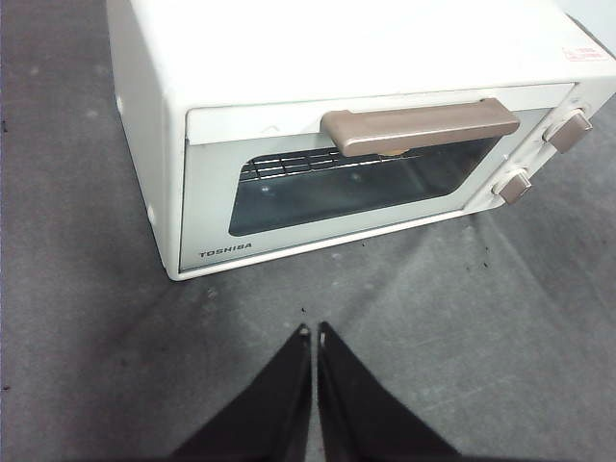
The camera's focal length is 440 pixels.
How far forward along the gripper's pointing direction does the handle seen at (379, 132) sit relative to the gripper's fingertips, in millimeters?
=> About 130 mm along the axis.
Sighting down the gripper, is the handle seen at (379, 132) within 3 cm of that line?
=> No
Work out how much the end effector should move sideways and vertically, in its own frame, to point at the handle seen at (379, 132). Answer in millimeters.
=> Go 36 mm to the right and 39 mm up.
